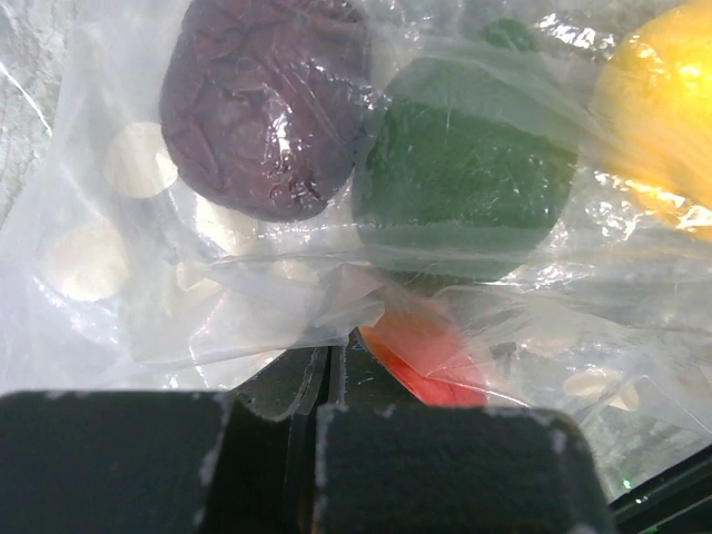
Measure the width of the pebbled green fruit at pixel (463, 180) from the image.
Best guess: 0.086 metres.
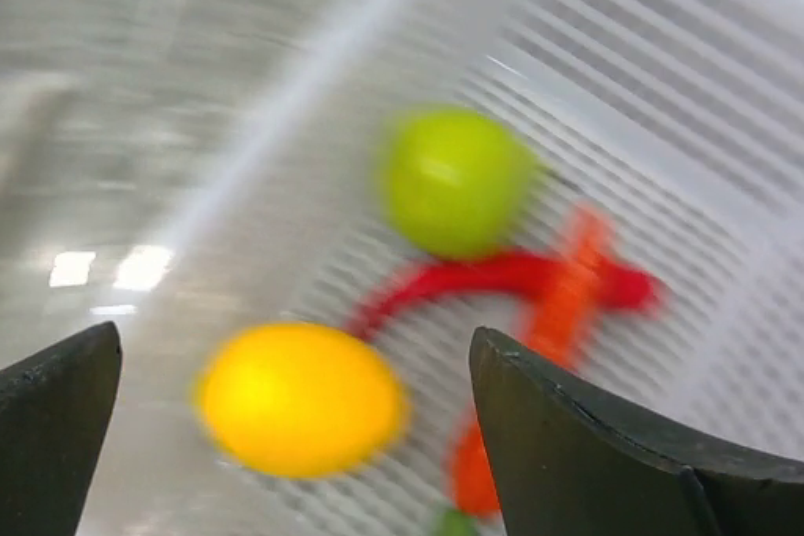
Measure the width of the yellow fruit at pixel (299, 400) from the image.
Best guess: 0.075 metres.
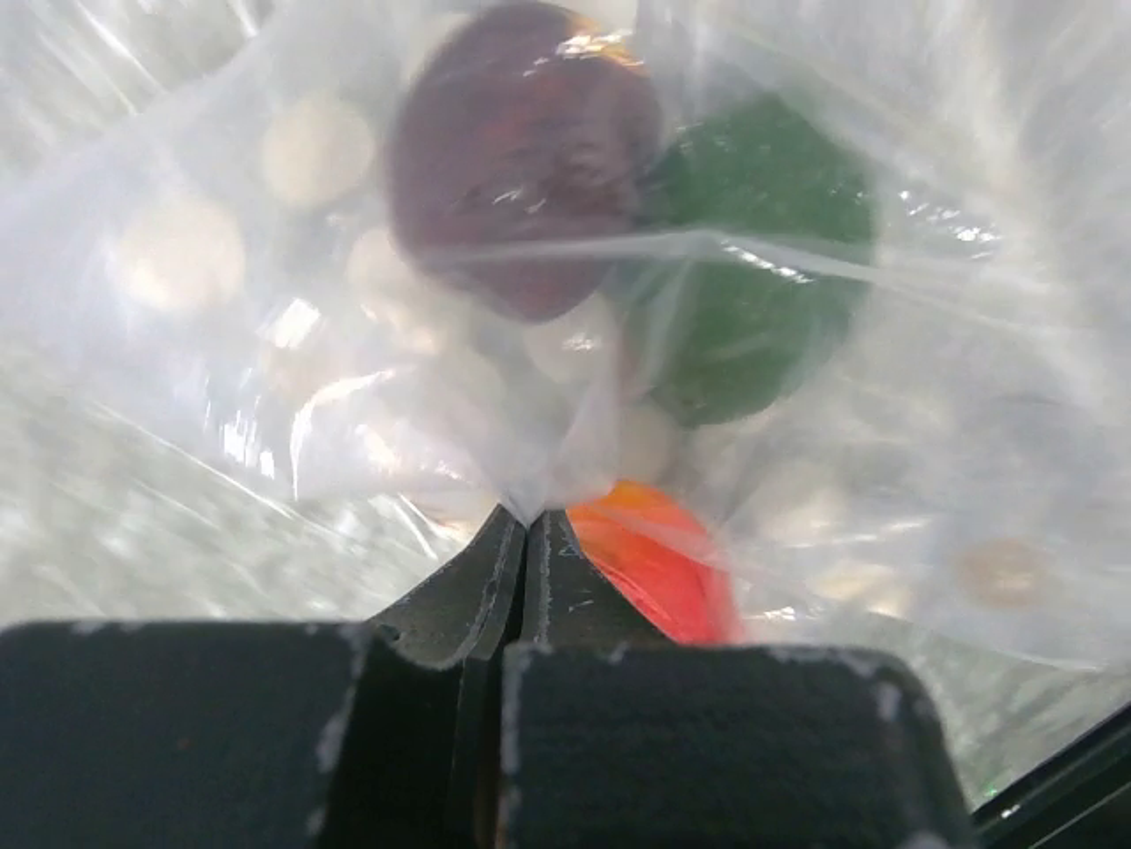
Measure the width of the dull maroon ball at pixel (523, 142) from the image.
Best guess: 0.078 metres.
